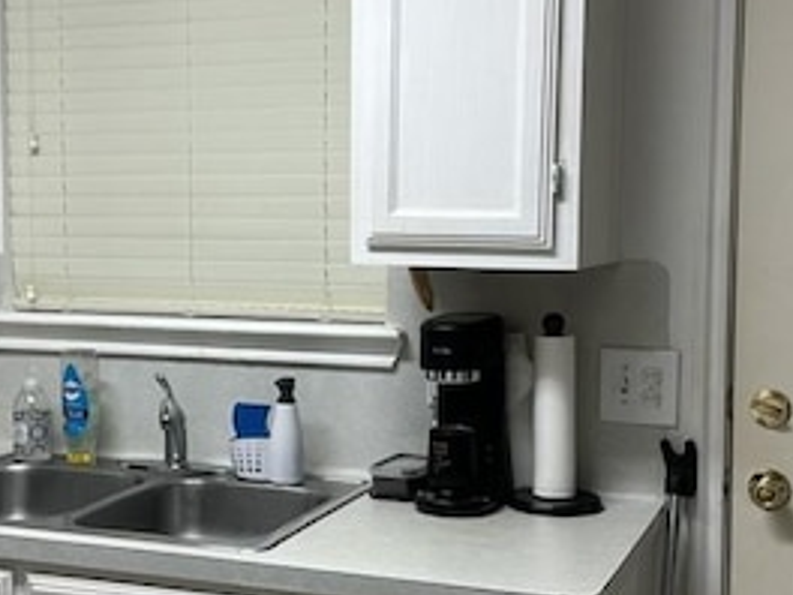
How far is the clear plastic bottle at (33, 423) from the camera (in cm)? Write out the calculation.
Opposite edges: (31, 377), (35, 459)
Real size ~ 17.2 cm
Size in pixels = sqrt((35 - 31)**2 + (459 - 377)**2) = 82 px
Focal length ~ 1320 px
Distance from the camera = focal length * real size / size in pixels = 1320 * 17.2 / 82 = 276.9 cm
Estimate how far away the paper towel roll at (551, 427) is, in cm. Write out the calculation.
Opposite edges: (554, 335), (553, 500)
Real size ~ 28.4 cm
Size in pixels = sqrt((554 - 553)**2 + (500 - 335)**2) = 165 px
Distance from the camera = focal length * real size / size in pixels = 1320 * 28.4 / 165 = 227.2 cm
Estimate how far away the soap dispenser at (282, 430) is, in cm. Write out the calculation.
Opposite edges: (284, 376), (284, 484)
Real size ~ 20.6 cm
Size in pixels = 484 - 376 = 108 px
Distance from the camera = focal length * real size / size in pixels = 1320 * 20.6 / 108 = 251.8 cm
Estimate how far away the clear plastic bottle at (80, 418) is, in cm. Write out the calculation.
Opposite edges: (78, 361), (78, 463)
Real size ~ 21.0 cm
Size in pixels = 463 - 361 = 102 px
Distance from the camera = focal length * real size / size in pixels = 1320 * 21.0 / 102 = 271.8 cm
